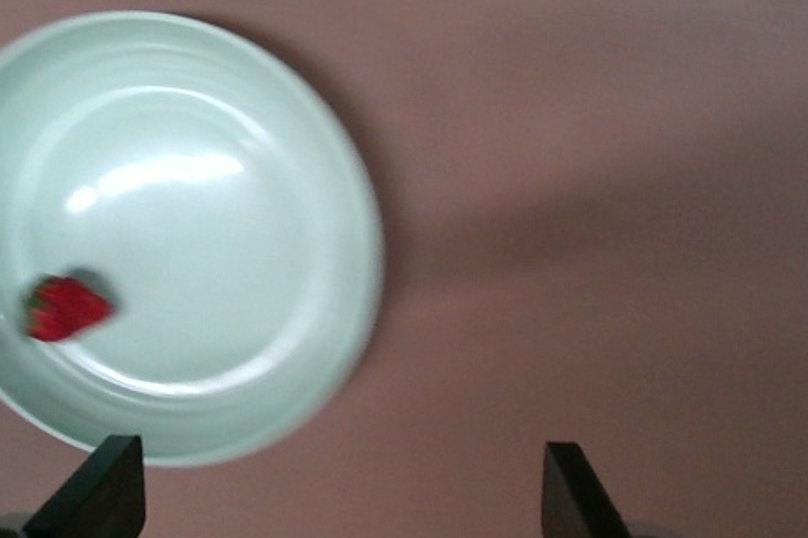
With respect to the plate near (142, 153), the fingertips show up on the right side of the frame.
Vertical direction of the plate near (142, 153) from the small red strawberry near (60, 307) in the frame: up
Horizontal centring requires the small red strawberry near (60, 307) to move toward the right.
